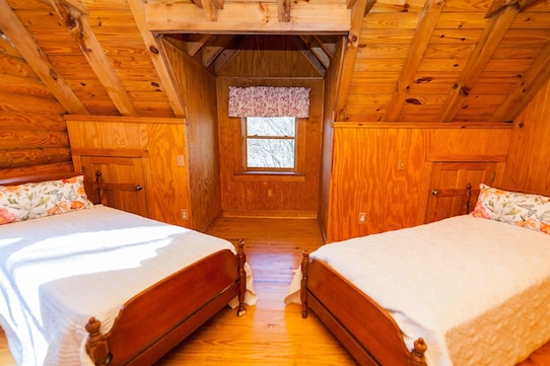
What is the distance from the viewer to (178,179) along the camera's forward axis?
3081 mm

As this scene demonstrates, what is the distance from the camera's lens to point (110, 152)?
3076 mm

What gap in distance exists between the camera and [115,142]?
3062 mm

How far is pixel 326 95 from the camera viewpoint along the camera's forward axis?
3.65 meters

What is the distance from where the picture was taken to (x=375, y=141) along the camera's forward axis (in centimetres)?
281

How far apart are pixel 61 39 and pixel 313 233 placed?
3152mm

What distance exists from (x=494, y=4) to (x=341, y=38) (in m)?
1.09

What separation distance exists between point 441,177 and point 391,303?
2204 millimetres

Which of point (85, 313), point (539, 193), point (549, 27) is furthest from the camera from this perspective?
point (539, 193)

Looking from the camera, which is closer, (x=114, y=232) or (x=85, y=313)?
(x=85, y=313)

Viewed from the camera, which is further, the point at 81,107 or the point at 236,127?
the point at 236,127

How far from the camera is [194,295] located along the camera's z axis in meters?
1.55

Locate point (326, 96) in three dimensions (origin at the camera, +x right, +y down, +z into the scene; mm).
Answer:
(712, -1169, 3639)

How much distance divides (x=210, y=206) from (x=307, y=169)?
1530mm

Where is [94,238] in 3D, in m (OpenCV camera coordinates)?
(-1.20, 0.38, 1.87)

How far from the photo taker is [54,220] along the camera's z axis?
7.33 feet

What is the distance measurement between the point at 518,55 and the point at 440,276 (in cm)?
205

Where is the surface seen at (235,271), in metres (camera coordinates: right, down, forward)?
(-0.27, 0.63, 1.89)

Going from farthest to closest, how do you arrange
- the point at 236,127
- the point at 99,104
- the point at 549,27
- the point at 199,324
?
the point at 236,127 > the point at 99,104 > the point at 549,27 > the point at 199,324

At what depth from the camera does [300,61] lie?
12.5 feet

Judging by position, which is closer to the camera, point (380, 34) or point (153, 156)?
point (380, 34)

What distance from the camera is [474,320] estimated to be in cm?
111

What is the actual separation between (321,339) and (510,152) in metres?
2.77
